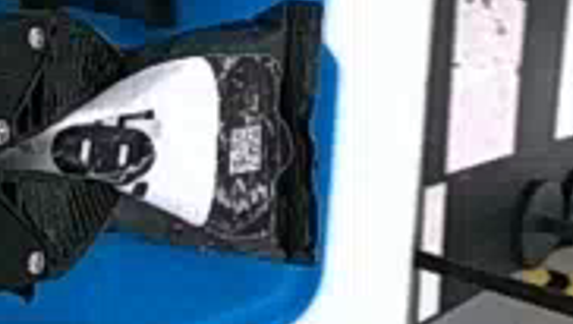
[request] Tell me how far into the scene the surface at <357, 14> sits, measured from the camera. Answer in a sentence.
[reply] Seen from the camera, the surface at <357, 14> lies at a depth of 41.5 cm.
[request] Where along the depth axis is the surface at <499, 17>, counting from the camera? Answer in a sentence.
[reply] As far as I can tell, the surface at <499, 17> is 200.5 cm from the camera.
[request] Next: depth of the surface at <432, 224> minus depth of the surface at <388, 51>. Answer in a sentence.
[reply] From the camera, the surface at <432, 224> is more distant than the surface at <388, 51> by 149.9 cm.
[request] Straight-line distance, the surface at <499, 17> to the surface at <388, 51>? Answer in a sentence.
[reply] Taking depth into account, the surface at <499, 17> and the surface at <388, 51> are 170.2 cm apart.
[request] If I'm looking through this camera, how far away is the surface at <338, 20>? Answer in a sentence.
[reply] Looking through the camera, the surface at <338, 20> is about 40.3 cm away.
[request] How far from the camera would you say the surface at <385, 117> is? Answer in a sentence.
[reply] The z-distance from the camera to the surface at <385, 117> is 45.3 cm.
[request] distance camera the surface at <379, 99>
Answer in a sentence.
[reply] Looking through the camera, the surface at <379, 99> is about 44.4 cm away.
